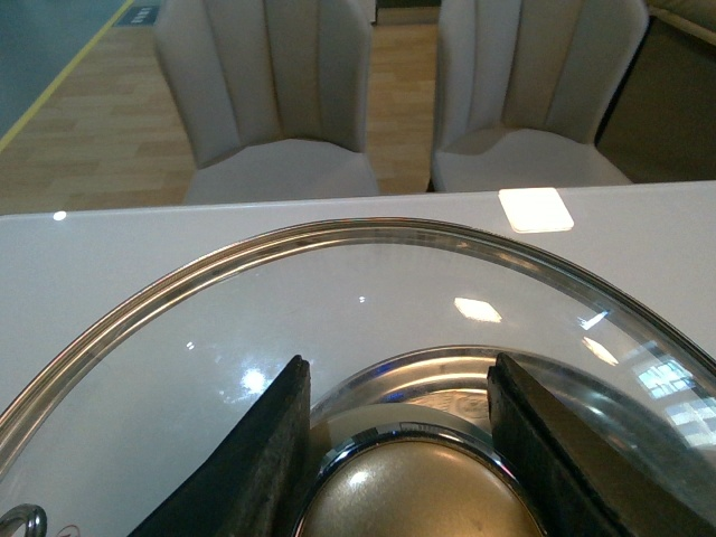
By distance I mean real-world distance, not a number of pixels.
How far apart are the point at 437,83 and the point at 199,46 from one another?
55.9 centimetres

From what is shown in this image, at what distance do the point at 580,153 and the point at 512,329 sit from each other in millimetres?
1190

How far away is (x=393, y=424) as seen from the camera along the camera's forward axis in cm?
7.9

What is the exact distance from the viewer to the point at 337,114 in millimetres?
1139

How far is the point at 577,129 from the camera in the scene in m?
1.212

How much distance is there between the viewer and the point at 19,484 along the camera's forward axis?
12.6 centimetres

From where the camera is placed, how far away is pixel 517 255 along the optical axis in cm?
17.0

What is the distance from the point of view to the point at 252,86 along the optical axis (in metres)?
1.128

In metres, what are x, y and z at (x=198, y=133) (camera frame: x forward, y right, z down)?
(1.100, -0.391, -0.352)

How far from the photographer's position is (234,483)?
2.49 inches

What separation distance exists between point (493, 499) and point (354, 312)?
0.108 m

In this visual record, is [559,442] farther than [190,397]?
No

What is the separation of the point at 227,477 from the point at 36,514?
0.099 metres

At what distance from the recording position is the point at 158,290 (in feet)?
0.527

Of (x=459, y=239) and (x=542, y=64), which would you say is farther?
(x=542, y=64)

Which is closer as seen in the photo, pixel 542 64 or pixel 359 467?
pixel 359 467

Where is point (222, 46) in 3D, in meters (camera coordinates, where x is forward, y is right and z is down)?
(1.046, -0.318, -0.541)

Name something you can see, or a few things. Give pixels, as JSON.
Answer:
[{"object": "glass", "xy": [335, 301]}]
